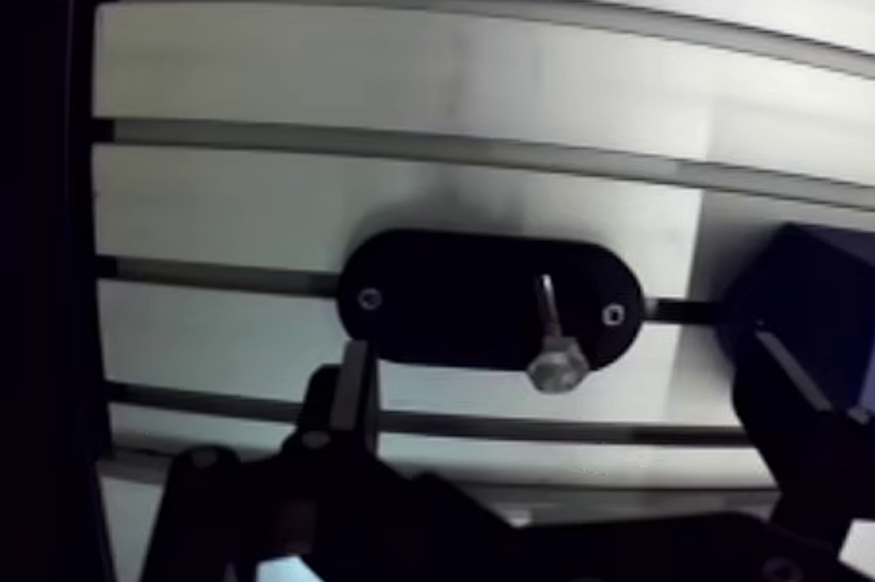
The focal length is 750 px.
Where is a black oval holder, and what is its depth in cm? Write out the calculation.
Pixel: (447, 301)
Opposite edges: (339, 279), (640, 329)
Size in pixels = √((640 − 339)² + (329 − 279)²) = 305 px
True size ≈ 10.3 cm
Distance = focal length × true size / size in pixels = 750 × 10.3 / 305 = 25.3 cm
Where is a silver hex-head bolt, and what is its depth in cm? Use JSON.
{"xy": [553, 334], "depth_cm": 21.7}
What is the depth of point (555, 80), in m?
0.236
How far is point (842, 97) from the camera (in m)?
0.236
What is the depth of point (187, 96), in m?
0.237
